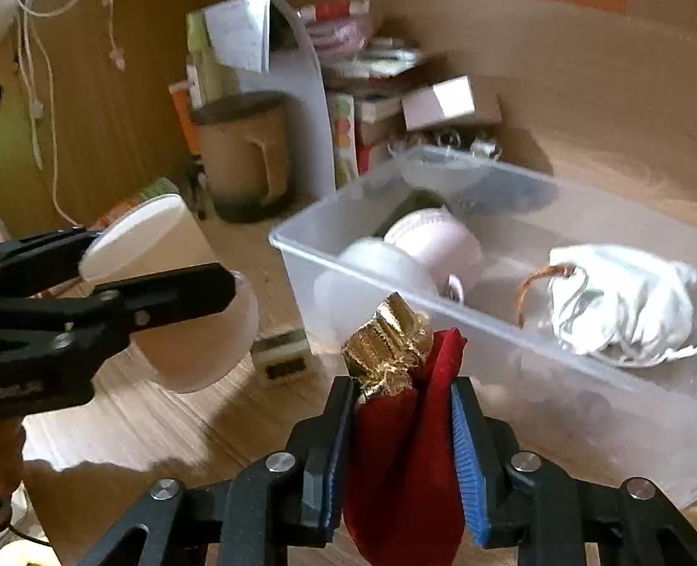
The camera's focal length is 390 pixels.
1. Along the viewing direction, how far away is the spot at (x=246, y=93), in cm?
36.0
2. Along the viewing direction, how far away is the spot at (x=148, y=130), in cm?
40.6
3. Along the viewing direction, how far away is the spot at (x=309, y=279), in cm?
21.0
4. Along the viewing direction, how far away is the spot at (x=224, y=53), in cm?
32.7
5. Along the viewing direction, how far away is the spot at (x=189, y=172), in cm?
47.9
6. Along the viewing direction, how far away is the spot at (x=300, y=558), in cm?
14.2
